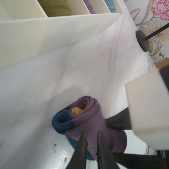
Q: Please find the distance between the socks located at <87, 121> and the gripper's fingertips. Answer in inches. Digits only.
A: 0.7
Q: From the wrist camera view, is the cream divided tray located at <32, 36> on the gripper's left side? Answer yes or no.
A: yes
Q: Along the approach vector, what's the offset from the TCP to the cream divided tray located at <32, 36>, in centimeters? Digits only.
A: 4.4
